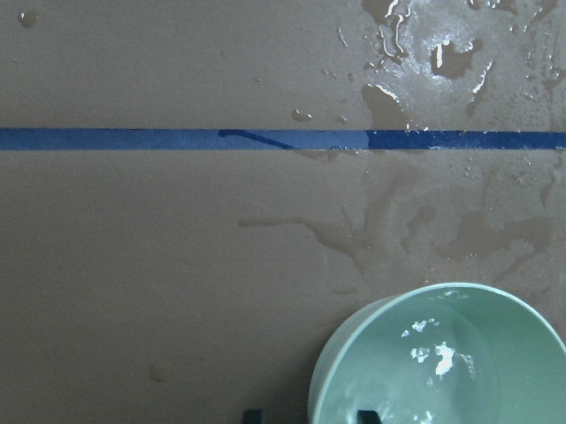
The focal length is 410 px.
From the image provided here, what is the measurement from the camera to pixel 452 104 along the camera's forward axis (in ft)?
0.720

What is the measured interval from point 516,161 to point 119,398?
231mm

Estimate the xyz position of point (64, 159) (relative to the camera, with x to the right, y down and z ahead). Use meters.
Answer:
(-0.095, -0.024, 0.178)

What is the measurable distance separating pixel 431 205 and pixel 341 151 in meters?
0.055

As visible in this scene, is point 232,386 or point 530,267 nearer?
point 232,386

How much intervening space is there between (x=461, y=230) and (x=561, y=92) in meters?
0.104

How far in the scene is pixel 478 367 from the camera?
20.2cm

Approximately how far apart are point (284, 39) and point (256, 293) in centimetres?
12.4

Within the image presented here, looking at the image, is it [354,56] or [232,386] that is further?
[354,56]

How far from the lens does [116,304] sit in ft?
0.586

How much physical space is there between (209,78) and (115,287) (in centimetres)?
10.4

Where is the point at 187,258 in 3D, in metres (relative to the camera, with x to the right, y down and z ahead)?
(-0.044, 0.020, 0.186)

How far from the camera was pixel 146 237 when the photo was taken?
18.3 centimetres

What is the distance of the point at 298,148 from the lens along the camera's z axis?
0.200 meters

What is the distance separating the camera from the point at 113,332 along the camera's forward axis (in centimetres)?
17.8

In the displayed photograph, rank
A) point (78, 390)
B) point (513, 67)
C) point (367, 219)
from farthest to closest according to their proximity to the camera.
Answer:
point (513, 67) > point (367, 219) > point (78, 390)

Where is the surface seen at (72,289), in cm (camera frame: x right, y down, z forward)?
(-9.0, 3.2, 17.5)

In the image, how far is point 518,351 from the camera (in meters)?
0.191

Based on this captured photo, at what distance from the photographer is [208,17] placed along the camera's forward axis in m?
0.195

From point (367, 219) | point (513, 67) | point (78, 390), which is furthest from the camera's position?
point (513, 67)

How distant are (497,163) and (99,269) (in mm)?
207

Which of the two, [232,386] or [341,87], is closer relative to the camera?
[232,386]

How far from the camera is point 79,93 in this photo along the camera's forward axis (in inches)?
7.13
